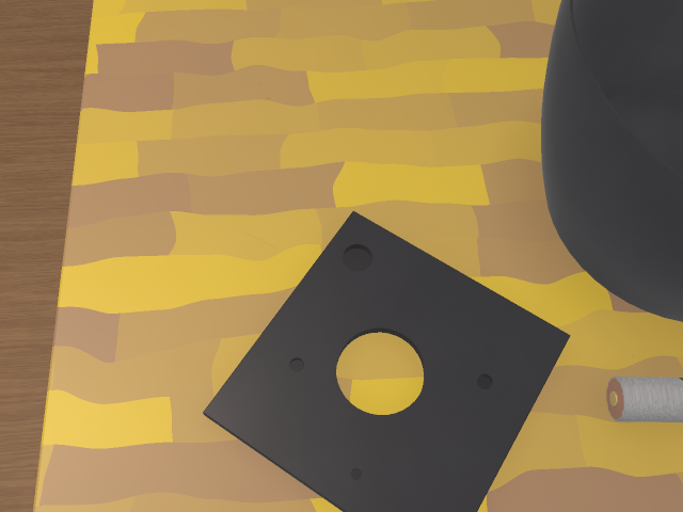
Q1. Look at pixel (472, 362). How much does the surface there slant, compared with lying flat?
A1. About 0°

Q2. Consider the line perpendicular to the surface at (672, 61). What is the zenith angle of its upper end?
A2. About 72°

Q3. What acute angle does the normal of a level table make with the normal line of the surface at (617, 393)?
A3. About 84°

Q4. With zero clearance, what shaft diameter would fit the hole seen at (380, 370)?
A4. About 5.4 centimeters

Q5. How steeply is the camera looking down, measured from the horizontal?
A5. About 64°

